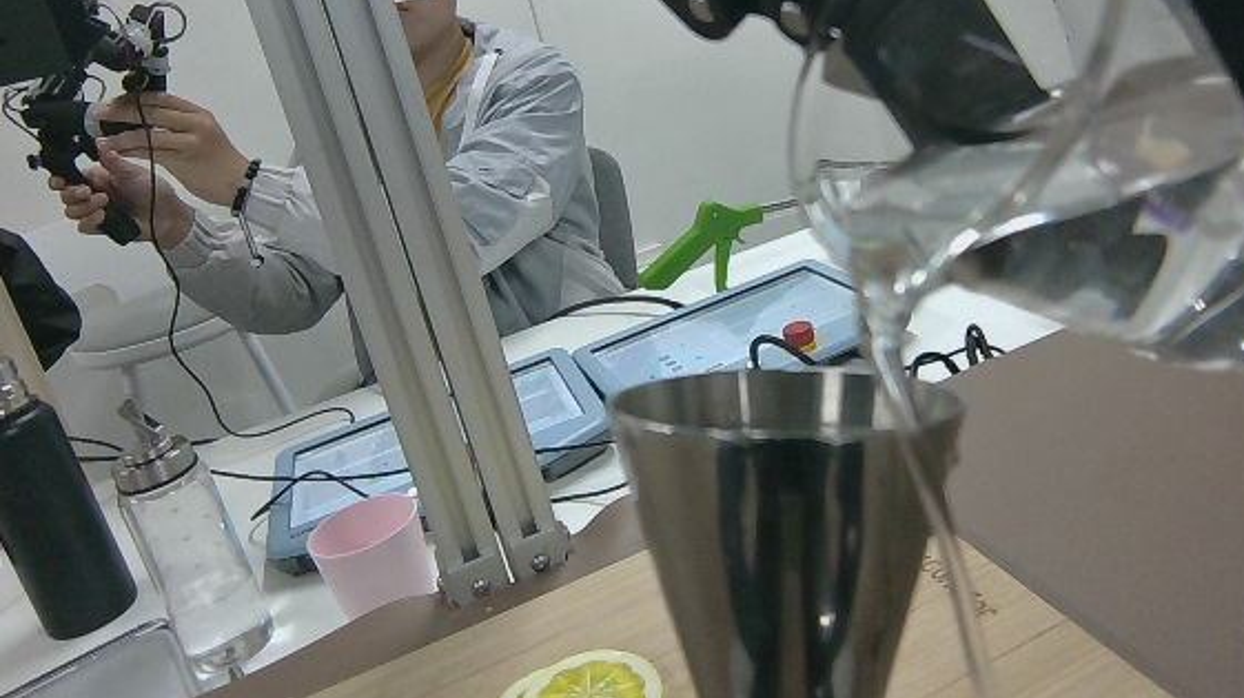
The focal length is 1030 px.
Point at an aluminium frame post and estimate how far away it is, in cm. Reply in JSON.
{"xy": [366, 149], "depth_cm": 48.5}
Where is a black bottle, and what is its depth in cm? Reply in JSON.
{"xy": [49, 515], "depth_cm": 79.8}
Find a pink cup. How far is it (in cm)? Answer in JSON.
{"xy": [373, 552], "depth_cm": 68.5}
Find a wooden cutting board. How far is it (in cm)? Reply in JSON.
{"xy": [1076, 681], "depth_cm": 38.4}
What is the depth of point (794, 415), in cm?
16.1
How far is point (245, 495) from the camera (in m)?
1.002
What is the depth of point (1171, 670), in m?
0.399
